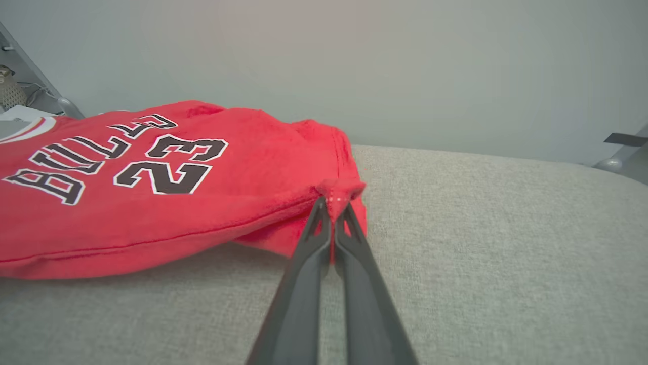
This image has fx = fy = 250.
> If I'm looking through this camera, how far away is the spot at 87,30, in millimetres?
about 419 millimetres
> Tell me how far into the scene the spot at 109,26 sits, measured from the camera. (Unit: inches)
about 16.0 inches
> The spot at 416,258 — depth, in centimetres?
about 17.1 centimetres
